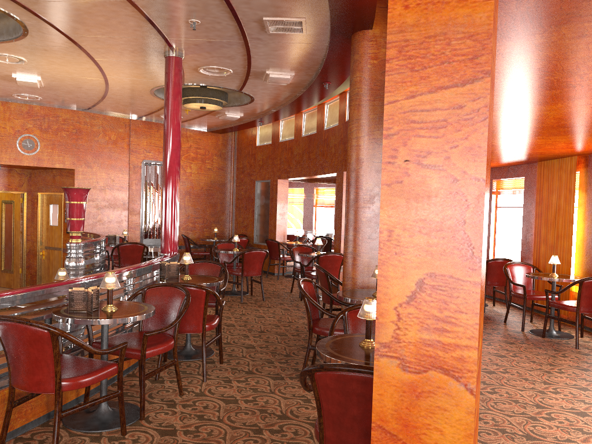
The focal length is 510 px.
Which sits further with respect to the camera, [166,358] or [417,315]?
[166,358]

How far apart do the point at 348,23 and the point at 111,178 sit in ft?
22.8

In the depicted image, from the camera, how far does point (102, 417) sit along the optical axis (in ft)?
11.0

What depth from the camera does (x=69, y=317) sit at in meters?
3.10

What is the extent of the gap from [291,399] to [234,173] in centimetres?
908

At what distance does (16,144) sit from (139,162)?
2.26m

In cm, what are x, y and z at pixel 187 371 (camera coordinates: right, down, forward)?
(-93, 122, 440)

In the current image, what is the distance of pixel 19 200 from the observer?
10.4m

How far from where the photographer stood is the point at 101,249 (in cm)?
820

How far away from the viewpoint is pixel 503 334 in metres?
6.18

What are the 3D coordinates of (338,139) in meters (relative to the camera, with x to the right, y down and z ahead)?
(0.70, -1.48, 8.44)

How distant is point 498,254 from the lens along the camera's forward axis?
8.83 meters

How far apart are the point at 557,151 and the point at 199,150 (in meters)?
7.72

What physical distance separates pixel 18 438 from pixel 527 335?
5.44 meters

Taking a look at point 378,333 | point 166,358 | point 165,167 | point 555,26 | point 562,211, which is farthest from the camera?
point 562,211

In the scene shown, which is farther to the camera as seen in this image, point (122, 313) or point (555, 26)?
point (122, 313)

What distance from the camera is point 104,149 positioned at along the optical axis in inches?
397

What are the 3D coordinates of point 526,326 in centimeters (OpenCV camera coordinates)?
(299, 127, 665)

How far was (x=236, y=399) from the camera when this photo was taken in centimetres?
380

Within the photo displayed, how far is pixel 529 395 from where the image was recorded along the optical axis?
410 cm

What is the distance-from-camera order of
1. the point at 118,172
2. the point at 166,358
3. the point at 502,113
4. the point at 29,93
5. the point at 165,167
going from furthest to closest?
the point at 118,172, the point at 29,93, the point at 165,167, the point at 166,358, the point at 502,113

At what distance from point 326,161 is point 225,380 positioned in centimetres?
540

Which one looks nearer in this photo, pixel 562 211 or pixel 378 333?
pixel 378 333
